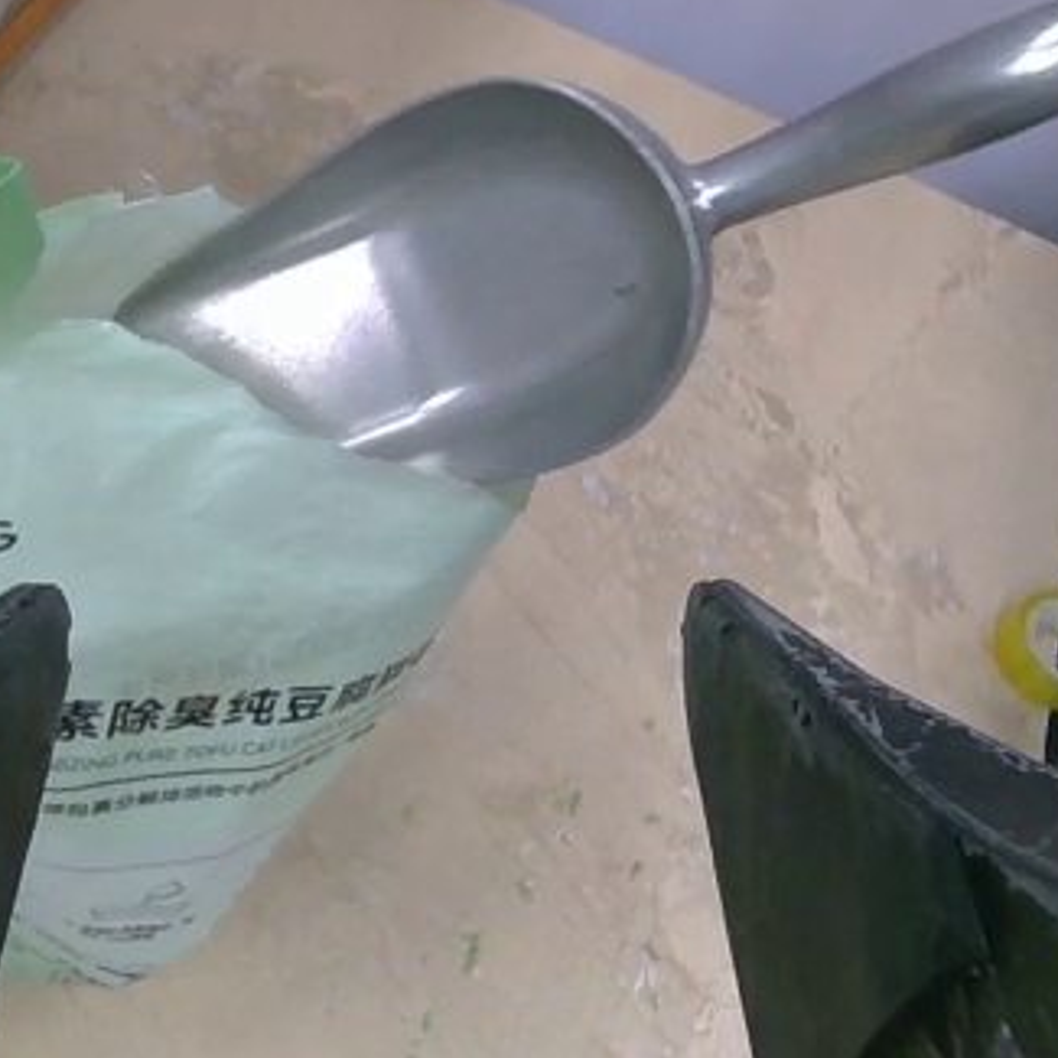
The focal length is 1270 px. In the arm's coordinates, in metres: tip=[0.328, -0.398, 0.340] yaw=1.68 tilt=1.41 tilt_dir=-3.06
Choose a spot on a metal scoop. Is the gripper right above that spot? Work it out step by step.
Metal scoop: pixel (473, 297)
Where the gripper would land: (260, 997)
Offset right in the image ≈ 0.029 m
Offset up in the image ≈ 0.106 m
Image right, in the arm's axes = (cos(yaw), sin(yaw)) = (cos(1.68), sin(1.68)) = (-0.109, 0.994)
Image up, in the arm's axes = (-sin(yaw), cos(yaw)) = (-0.994, -0.109)
Move = offset right · image right + offset up · image up = 0.029 · (-0.109, 0.994) + 0.106 · (-0.994, -0.109) = (-0.109, 0.017) m
New position = tip + move = (0.328, -0.398) + (-0.109, 0.017) = (0.219, -0.381) m
Length of the move = √((-0.109)² + 0.017²) = 0.110 m
Lined up (within 0.02 m)? 0.110 ≥ 0.02, so no
